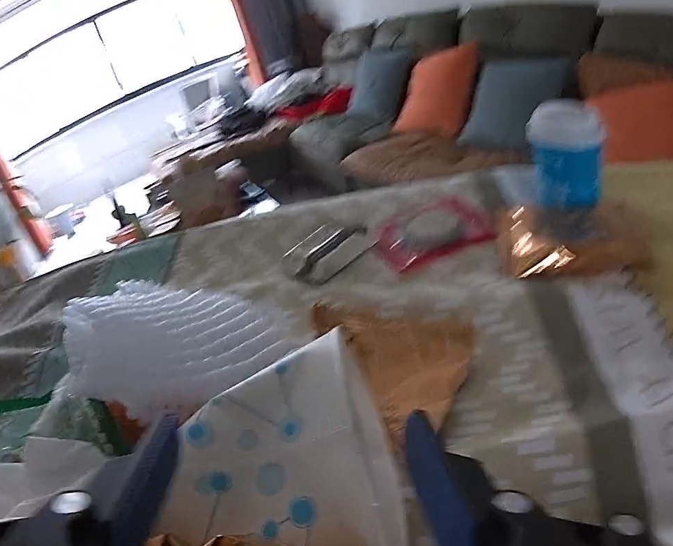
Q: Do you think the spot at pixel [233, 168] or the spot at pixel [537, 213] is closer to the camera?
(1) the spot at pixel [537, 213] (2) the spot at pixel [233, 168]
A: (1)
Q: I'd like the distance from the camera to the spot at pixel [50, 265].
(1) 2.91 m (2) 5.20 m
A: (1)
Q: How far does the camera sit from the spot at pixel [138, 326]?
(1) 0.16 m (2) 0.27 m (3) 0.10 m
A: (1)
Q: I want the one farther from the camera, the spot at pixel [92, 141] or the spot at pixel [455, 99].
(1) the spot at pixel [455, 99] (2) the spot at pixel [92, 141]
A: (2)
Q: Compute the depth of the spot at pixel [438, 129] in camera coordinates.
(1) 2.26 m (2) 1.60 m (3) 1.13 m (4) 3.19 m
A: (2)
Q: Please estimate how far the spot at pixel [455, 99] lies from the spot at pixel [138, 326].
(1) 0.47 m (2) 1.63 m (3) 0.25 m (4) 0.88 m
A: (2)
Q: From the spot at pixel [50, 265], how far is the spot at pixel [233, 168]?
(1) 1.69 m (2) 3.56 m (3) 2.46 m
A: (3)
